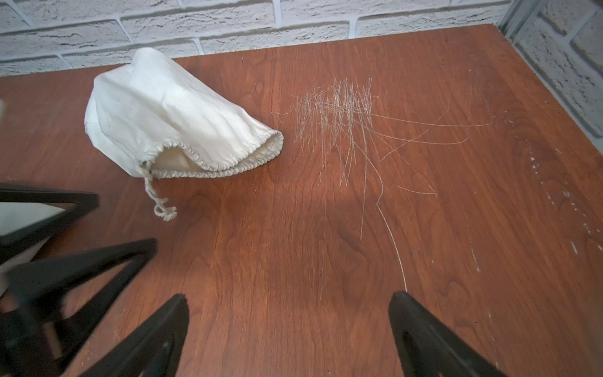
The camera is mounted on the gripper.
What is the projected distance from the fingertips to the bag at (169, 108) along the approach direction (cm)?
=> It's 20.9 centimetres.
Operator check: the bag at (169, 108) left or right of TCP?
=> Pretty sure it's left.
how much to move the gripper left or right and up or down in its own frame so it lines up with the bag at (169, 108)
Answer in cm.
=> It's 15.2 centimetres to the left and 5.1 centimetres up.
